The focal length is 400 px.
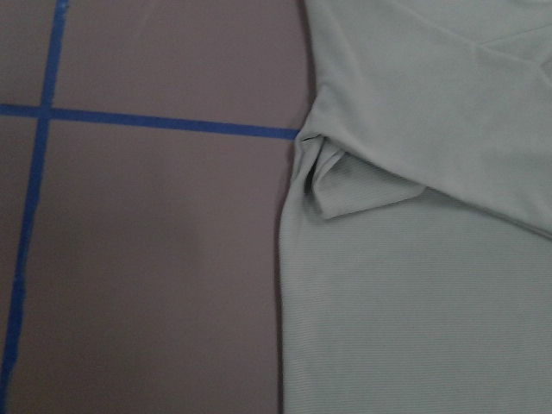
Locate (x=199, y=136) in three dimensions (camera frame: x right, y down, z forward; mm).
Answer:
(-64, -61, 335)

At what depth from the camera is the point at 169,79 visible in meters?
0.342

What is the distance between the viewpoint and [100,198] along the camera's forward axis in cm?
31.5

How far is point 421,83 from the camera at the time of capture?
37.3 centimetres

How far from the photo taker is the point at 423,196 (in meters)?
0.350

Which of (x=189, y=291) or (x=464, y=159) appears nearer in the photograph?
(x=189, y=291)

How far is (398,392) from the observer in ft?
1.034

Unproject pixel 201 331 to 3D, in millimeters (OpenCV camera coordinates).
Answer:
(-57, 93, 305)

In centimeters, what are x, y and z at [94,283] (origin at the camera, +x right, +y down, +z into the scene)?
(-13.7, 5.6, 30.2)

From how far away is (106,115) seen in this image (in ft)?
1.078

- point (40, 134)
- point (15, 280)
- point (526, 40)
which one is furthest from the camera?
point (526, 40)

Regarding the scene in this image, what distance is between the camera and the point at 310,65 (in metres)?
0.363

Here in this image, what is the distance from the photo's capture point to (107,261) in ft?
1.006

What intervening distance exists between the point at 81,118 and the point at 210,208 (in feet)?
0.419

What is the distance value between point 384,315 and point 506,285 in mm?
114

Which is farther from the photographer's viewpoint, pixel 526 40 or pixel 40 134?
pixel 526 40

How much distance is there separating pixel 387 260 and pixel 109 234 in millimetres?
224

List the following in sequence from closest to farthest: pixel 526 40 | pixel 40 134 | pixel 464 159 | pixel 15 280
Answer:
pixel 15 280, pixel 40 134, pixel 464 159, pixel 526 40

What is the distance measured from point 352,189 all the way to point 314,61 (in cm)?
12.3

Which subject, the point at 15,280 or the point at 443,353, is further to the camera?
the point at 443,353

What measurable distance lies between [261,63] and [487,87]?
0.711ft

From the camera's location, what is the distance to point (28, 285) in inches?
11.64

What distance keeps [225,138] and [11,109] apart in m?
0.171
